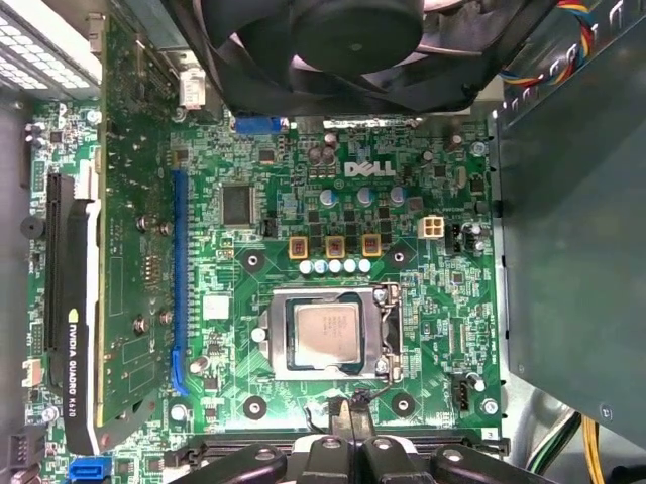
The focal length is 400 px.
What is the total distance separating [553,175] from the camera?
6.56 inches

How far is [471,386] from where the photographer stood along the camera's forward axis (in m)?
0.196

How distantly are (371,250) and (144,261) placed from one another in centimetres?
10.5

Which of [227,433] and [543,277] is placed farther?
[227,433]

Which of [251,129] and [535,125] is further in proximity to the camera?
[251,129]

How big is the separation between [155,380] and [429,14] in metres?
0.186

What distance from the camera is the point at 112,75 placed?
0.145m

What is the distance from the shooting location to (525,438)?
0.685ft

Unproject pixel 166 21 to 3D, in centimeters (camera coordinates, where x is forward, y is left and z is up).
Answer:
(15.5, 6.1, 8.9)

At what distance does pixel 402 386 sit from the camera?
0.668ft

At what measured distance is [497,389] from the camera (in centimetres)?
20.3

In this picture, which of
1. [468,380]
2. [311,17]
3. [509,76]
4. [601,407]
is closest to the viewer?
[311,17]

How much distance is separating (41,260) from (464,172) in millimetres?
225

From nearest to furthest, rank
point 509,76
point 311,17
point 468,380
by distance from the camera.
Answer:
point 311,17
point 509,76
point 468,380

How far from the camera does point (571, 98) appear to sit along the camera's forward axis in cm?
15.2

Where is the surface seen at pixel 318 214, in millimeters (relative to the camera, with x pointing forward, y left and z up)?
(209, 2, 17)

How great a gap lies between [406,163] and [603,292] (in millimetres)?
108

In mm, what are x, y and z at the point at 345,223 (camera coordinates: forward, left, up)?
(209, -13, 13)

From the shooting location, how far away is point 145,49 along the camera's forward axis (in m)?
0.170

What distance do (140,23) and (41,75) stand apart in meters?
0.069

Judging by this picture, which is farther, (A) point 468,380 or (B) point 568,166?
(A) point 468,380

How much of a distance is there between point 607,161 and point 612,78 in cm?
2.7

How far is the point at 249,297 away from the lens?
20.7 centimetres
